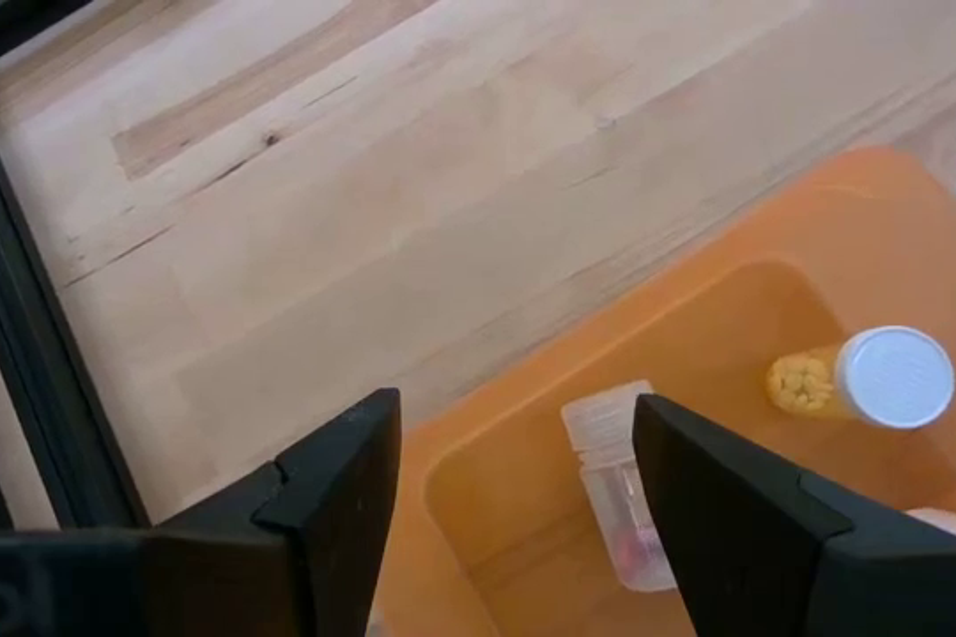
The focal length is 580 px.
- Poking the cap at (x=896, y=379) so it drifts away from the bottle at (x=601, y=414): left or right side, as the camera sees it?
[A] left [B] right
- [A] left
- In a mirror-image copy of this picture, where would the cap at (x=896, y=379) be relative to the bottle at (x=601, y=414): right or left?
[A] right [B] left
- [B] left
